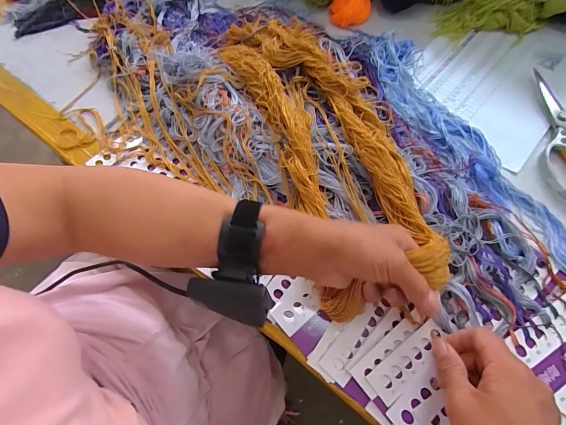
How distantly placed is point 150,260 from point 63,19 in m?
0.597

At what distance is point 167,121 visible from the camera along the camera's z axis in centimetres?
45.6

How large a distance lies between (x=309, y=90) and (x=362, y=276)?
0.962 ft

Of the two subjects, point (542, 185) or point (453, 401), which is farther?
point (542, 185)

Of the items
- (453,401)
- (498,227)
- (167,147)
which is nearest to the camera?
(453,401)

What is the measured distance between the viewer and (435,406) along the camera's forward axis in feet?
0.966

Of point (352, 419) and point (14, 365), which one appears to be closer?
point (14, 365)

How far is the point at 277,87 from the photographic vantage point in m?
0.425

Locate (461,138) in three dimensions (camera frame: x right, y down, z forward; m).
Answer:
(0.232, -0.097, 0.426)

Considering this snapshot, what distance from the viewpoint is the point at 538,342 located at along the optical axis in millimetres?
314

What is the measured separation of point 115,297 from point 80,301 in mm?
36

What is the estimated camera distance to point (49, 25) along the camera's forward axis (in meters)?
0.614

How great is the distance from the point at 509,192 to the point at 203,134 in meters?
0.384

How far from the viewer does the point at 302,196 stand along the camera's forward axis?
14.47 inches

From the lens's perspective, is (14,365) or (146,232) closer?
(14,365)

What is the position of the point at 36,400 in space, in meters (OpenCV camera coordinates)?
(-0.134, 0.102, 0.178)

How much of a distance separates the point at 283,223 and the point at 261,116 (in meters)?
0.209

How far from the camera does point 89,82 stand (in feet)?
1.797

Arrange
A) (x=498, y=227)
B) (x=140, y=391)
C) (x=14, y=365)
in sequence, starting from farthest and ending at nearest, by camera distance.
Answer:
(x=498, y=227)
(x=140, y=391)
(x=14, y=365)

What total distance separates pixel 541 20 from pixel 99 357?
0.747 m

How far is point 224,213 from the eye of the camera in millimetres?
277

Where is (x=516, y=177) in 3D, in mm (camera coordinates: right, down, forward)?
(285, -43, 400)

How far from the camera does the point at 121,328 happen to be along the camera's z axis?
342mm
